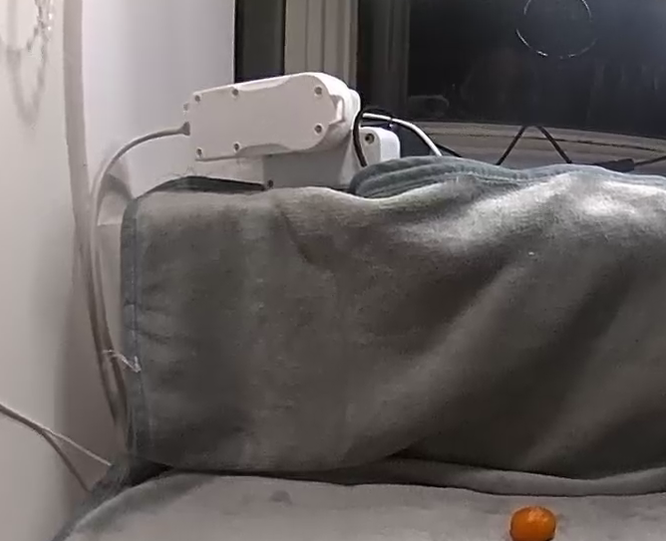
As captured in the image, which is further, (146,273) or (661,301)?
(146,273)

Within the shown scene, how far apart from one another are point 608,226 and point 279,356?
0.748 ft

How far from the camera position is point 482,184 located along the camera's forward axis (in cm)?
37.5

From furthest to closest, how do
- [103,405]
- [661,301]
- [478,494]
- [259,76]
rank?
1. [259,76]
2. [103,405]
3. [478,494]
4. [661,301]

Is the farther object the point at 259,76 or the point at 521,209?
the point at 259,76

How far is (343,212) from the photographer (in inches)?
14.59

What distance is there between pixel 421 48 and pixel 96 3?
812mm

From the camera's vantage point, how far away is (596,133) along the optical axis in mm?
1071

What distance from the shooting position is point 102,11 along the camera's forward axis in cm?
42.1

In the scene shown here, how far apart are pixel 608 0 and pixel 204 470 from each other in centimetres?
104.1

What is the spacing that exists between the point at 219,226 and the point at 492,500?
0.260 metres

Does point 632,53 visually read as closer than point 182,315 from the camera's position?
No

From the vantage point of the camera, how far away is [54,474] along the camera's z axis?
38.7cm

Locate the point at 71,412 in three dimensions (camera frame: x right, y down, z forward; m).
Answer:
(-0.197, 0.094, 0.416)

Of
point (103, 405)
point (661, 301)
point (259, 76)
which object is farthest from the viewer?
point (259, 76)

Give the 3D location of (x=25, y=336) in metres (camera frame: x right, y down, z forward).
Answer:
(-0.207, 0.033, 0.372)

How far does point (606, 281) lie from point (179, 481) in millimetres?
322

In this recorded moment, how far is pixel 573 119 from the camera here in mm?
1090

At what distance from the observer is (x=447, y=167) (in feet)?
1.216

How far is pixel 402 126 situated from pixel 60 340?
11.13 inches

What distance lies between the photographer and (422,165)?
0.371 m

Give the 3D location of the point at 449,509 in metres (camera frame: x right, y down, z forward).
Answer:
(0.074, 0.156, 0.373)

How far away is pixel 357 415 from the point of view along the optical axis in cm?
39.3
